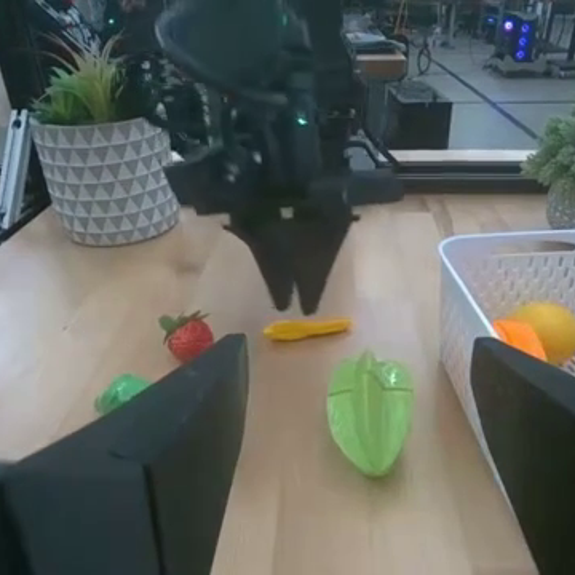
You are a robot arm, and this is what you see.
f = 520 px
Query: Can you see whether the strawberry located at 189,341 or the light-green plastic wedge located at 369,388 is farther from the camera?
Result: That would be the strawberry.
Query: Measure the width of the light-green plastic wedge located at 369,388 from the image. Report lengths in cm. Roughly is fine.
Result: roughly 5 centimetres
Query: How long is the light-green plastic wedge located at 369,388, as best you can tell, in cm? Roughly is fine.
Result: 7 centimetres end to end.
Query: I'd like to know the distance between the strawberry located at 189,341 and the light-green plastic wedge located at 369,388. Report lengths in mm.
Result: It comes to 138 millimetres.
